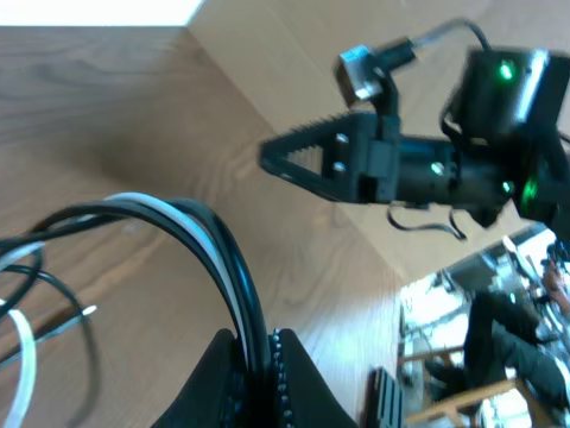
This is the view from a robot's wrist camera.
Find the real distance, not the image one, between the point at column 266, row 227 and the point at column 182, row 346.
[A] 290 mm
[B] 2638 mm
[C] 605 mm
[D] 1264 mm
A
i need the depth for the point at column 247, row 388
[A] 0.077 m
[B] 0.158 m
A
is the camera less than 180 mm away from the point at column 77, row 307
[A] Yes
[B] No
B
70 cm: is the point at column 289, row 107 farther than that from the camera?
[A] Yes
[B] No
A
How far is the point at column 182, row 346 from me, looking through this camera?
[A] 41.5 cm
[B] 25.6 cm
A
